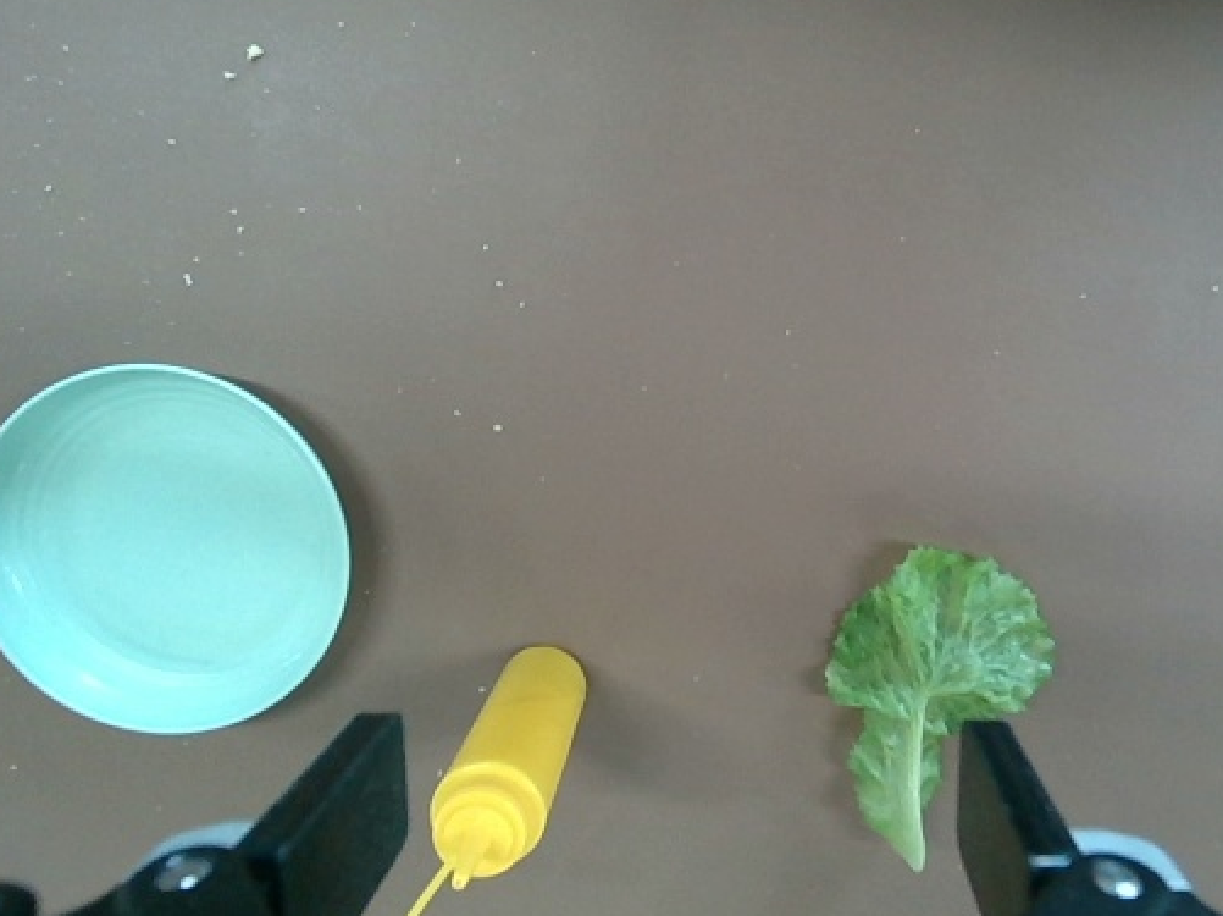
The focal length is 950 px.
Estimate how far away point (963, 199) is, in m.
0.502
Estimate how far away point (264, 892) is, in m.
0.110
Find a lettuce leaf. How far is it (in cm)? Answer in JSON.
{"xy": [945, 648], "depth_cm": 51.2}
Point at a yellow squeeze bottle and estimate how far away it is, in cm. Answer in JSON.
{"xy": [494, 795], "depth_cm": 38.3}
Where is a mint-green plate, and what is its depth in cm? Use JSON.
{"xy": [157, 545], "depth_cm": 50.7}
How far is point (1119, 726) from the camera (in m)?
0.542
